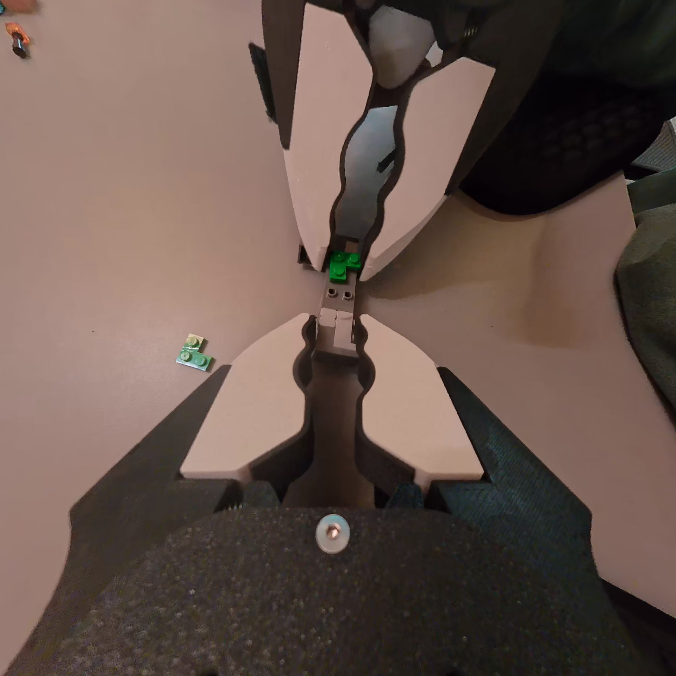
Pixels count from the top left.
Estimate the distance between the camera and the spot at (648,327).
[A] 1 inch
[B] 2 inches
[C] 3 inches
[D] 6 inches
D
which is deeper the spot at (621,580) or the spot at (19,204)
[A] the spot at (19,204)
[B] the spot at (621,580)
A
distance camera the spot at (262,274)
[A] 16 inches
[B] 10 inches
[C] 7 inches
C
